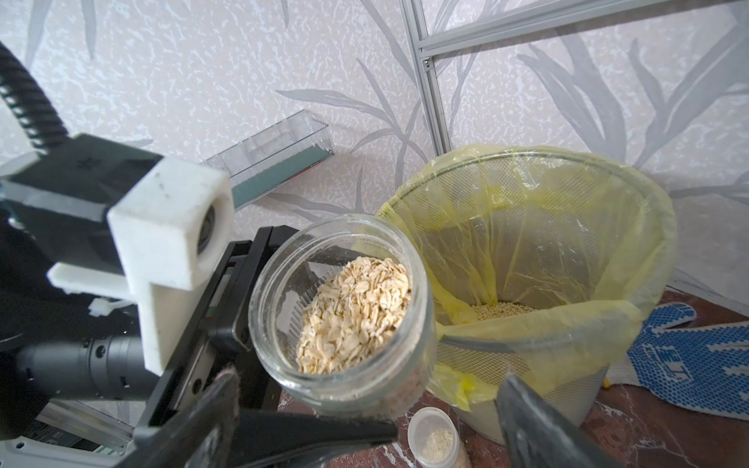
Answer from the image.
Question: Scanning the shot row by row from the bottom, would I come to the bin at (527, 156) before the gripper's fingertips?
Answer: No.

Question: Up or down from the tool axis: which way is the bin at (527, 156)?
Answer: Up.

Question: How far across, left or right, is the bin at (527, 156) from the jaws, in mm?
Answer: Right: 195 mm.

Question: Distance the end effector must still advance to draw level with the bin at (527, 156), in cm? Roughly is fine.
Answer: Approximately 27 cm.

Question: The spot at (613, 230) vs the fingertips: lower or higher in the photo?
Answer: Higher.

